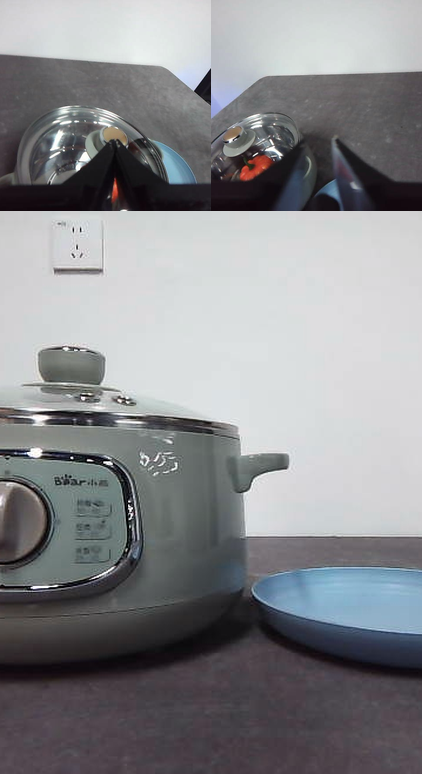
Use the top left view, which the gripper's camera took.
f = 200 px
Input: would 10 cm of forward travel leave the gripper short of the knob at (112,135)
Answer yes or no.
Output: Yes
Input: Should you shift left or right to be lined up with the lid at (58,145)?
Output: The lid at (58,145)? left.
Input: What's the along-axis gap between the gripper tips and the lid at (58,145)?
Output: The lid at (58,145) is 7.7 in ahead.
